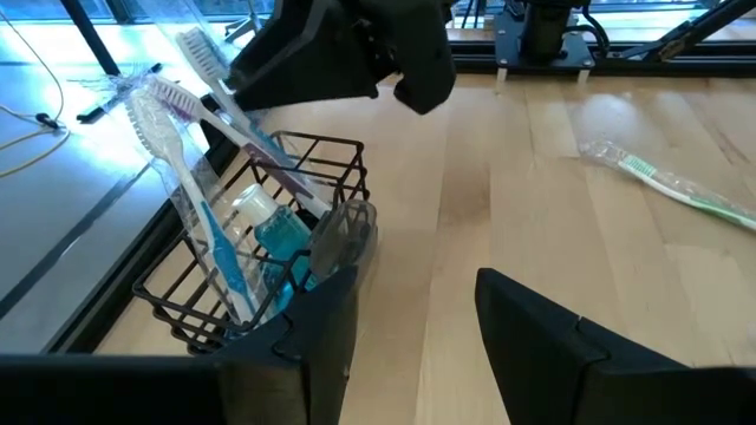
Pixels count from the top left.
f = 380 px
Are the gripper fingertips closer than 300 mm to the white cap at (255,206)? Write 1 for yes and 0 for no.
1
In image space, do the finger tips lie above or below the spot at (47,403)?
above
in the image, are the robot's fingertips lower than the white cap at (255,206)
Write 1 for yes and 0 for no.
1
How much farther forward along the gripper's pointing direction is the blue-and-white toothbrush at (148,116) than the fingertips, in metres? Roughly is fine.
roughly 0.07 m
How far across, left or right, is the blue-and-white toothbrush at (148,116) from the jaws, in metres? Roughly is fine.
left by 0.11 m
